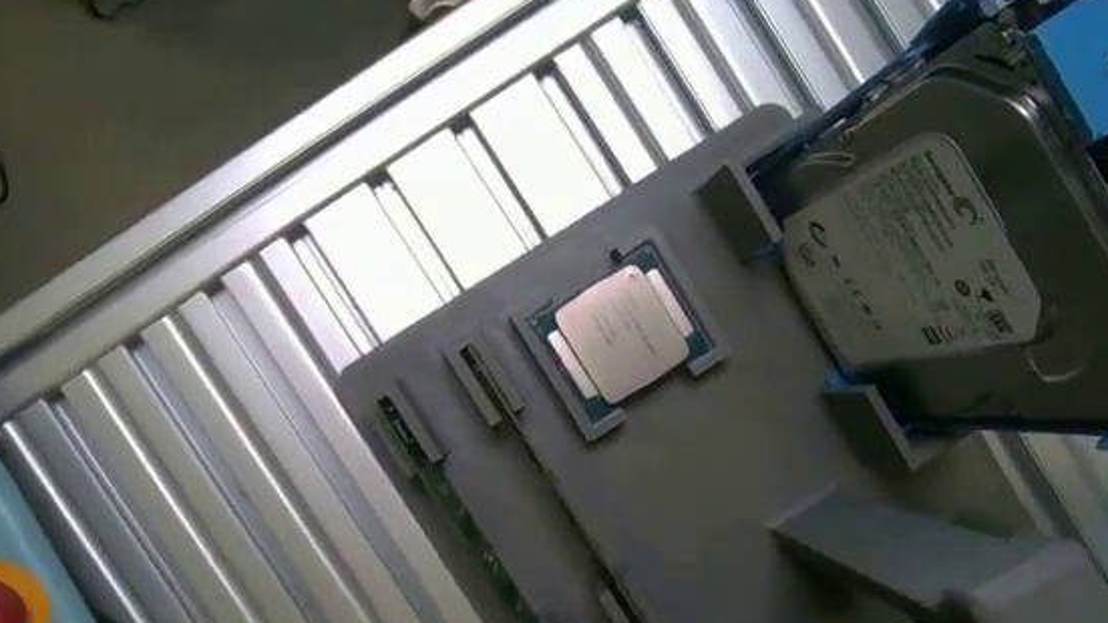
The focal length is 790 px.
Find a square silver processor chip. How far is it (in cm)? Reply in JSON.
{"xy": [616, 334], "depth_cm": 29.6}
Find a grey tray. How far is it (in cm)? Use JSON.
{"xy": [730, 505], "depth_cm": 31.3}
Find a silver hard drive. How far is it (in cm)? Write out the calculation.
Pixel: (924, 262)
Edges: (875, 95), (1068, 429)
Apparent size = √((1068 - 875)² + (429 - 95)²) = 386 px
True size ≈ 10.2 cm
Depth = focal length · true size / apparent size = 790 · 10.2 / 386 = 20.9 cm
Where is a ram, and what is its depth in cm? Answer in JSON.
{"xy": [475, 543], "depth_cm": 31.6}
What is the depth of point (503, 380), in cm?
28.8
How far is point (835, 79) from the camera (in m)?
0.312
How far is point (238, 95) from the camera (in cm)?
113.6
